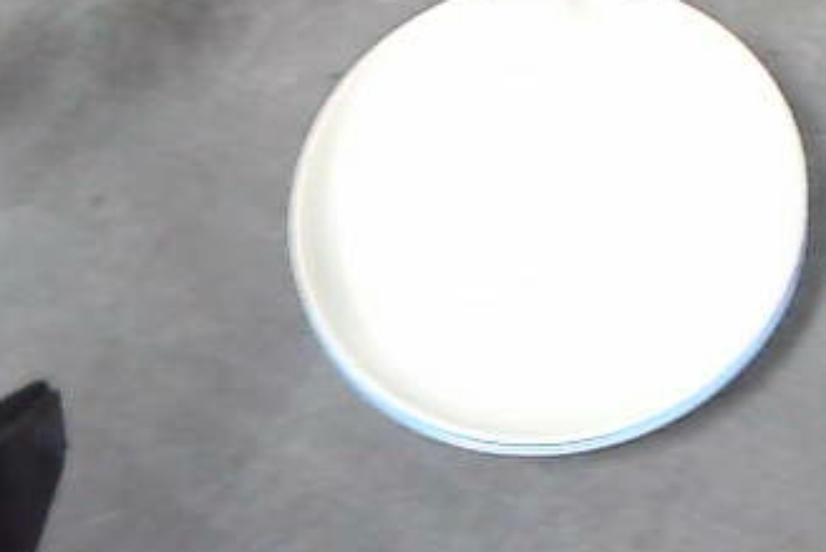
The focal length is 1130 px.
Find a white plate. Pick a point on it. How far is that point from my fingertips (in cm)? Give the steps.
Where the fingertips would meet: at (487, 415), depth ≈ 12.3 cm
White plate: at (550, 185), depth ≈ 47.7 cm
Ahead = object depth − fingertip depth = 47.7 − 12.3 = 35.4 cm
Right of the fingertips ≈ 2.9 cm
Down from the fingertips ≈ -1.2 cm
Straight-line distance = √(ahead² + right² + down²) = √(35.4² + 2.9² + (-1.2)²) = 35.5 cm
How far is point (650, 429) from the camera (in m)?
0.397
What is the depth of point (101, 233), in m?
0.507
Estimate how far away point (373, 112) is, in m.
0.498
